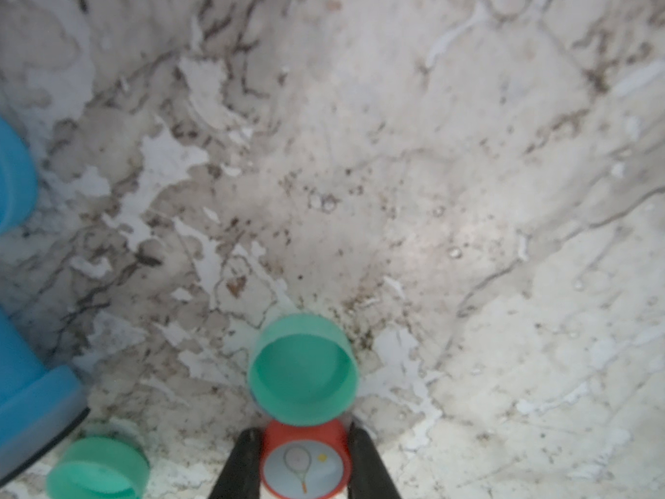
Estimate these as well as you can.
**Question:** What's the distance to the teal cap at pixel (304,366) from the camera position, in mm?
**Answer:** 83 millimetres, roughly.

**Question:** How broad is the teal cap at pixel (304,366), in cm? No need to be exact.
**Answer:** About 3 centimetres, judging by the image.

